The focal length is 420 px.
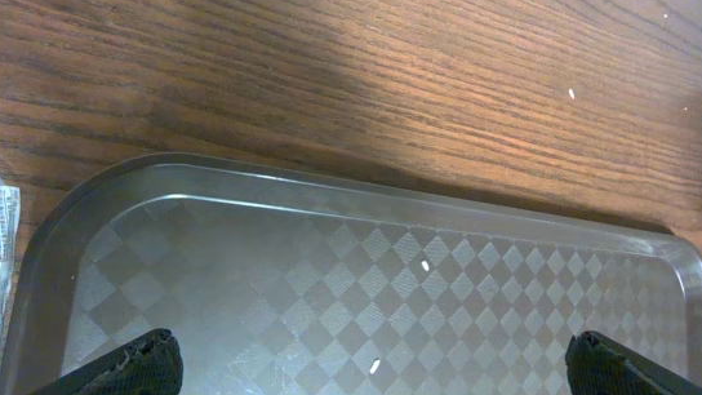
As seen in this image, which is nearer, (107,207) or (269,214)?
(107,207)

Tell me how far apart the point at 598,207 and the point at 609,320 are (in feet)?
0.248

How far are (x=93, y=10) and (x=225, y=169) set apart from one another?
8.1cm

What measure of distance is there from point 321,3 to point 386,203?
0.105m

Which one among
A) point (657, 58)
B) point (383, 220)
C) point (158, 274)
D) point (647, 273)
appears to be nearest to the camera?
point (158, 274)

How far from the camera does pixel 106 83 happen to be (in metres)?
0.171

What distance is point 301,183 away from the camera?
0.186m

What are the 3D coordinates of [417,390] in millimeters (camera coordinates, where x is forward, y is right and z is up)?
(206, 34, -97)

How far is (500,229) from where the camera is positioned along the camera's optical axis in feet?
0.771

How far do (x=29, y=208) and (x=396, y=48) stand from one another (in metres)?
0.178

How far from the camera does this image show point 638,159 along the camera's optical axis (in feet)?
0.979

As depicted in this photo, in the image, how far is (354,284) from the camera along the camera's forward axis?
0.199m

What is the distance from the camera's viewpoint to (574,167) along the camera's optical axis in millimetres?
271

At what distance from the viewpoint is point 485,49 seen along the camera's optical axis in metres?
0.250

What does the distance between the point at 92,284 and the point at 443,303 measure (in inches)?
6.21

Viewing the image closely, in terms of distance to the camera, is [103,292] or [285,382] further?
[285,382]

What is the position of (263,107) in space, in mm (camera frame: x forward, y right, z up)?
(194, -39, 41)

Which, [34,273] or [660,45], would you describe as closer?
[34,273]

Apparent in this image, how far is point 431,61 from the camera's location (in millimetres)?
233

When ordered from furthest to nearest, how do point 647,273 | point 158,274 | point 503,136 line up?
point 647,273, point 503,136, point 158,274

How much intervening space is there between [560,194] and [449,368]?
0.133 m

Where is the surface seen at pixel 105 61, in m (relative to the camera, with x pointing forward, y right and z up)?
(0.171, -0.097, 0.054)

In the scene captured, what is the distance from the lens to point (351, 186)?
0.197 m
